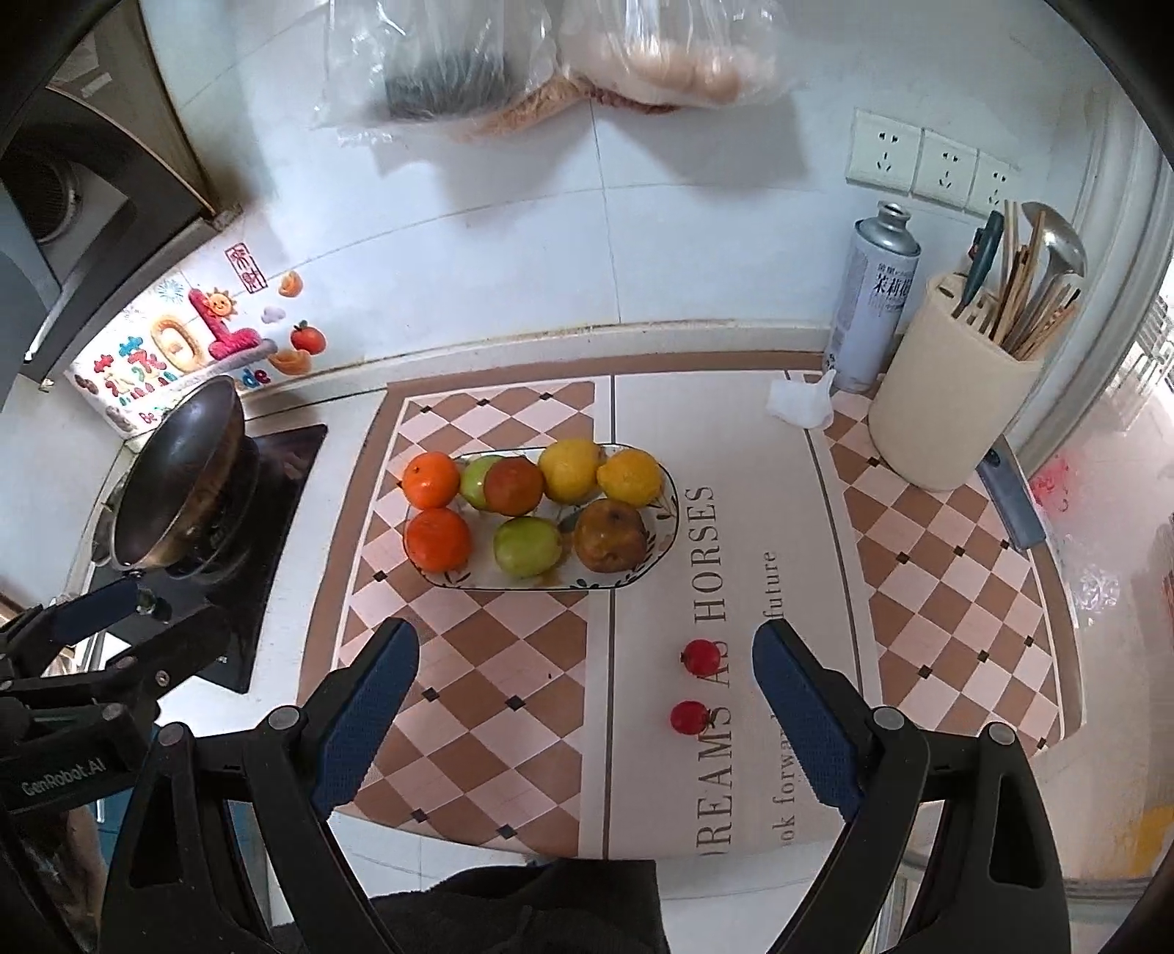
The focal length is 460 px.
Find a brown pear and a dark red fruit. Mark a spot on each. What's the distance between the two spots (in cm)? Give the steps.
Brown pear: pixel (608, 534), depth ≈ 36.7 cm
Dark red fruit: pixel (513, 485), depth ≈ 38.7 cm
Offset in the image plane ≈ 9.0 cm
Depth offset = 38.7 - 36.7 = 2.0 cm
Distance = √(offset in the image plane² + depth offset²) = √(9.0² + 2.0²) = 9.2 cm
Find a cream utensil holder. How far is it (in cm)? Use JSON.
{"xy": [946, 396], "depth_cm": 32.1}
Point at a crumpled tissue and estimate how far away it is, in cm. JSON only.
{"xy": [799, 401], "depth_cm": 48.6}
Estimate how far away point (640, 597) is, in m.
0.41
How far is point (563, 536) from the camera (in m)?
0.44
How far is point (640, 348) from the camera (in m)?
0.56
